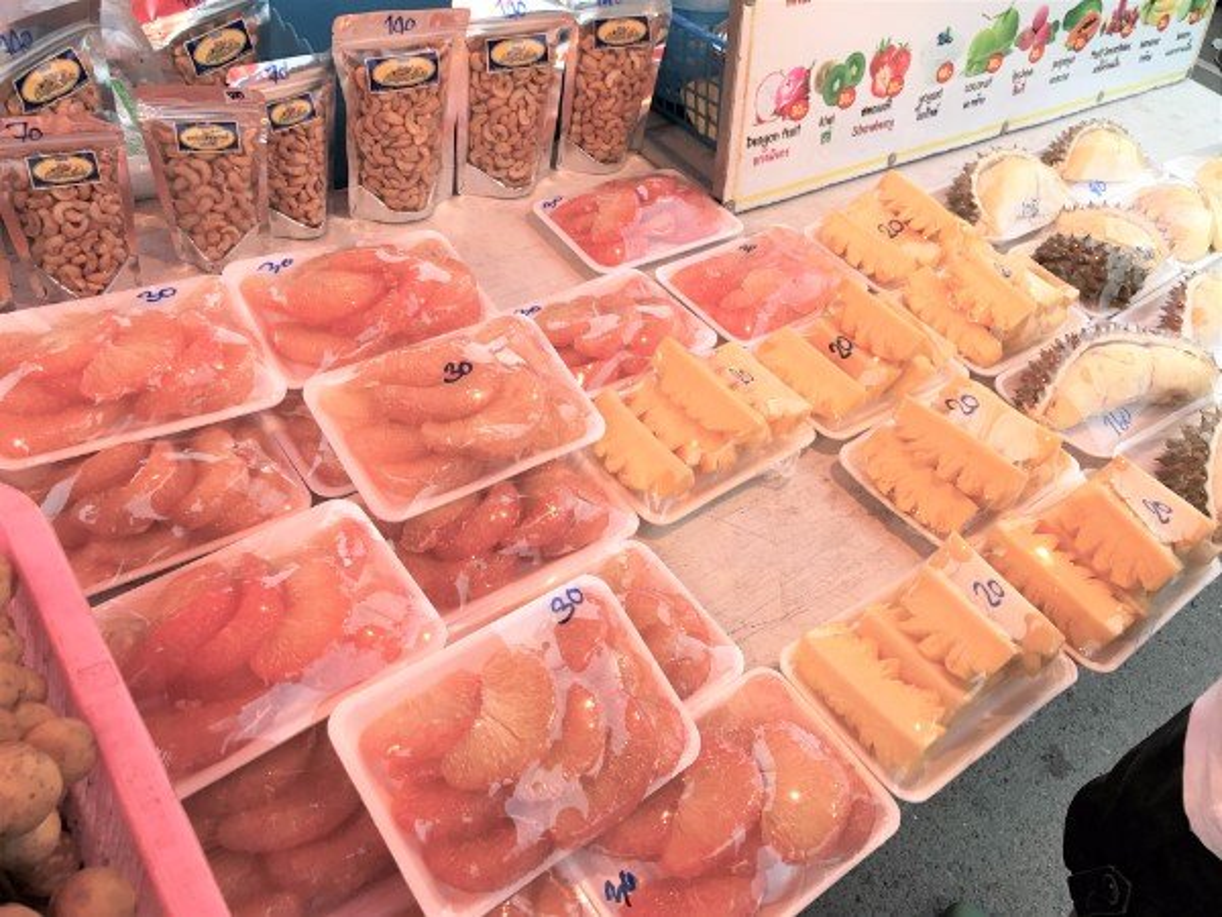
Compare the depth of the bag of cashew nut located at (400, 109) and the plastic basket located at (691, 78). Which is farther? It would be the plastic basket.
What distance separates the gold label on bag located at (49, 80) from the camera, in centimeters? Around 124.1cm.
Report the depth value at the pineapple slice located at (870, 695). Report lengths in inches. Roughly 44.4in.
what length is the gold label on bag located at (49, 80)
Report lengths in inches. It comes to about 2.4in.
